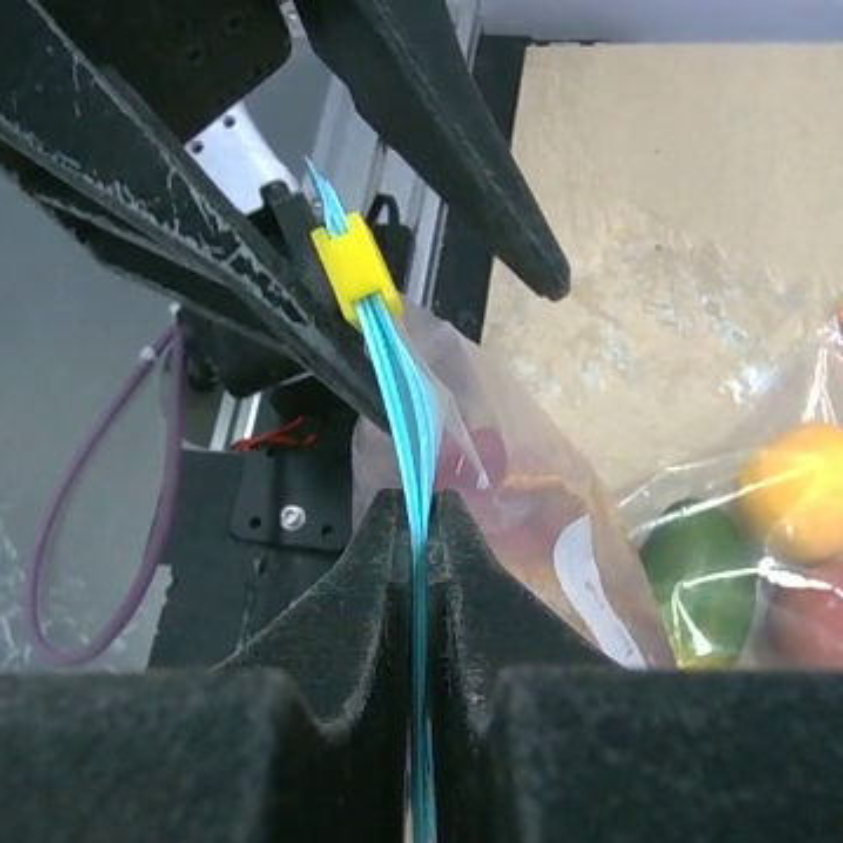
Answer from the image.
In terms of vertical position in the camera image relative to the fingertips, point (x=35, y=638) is further down.
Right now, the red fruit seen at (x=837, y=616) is 0.30 m from the gripper tips.
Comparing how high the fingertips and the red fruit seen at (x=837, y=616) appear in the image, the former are higher.
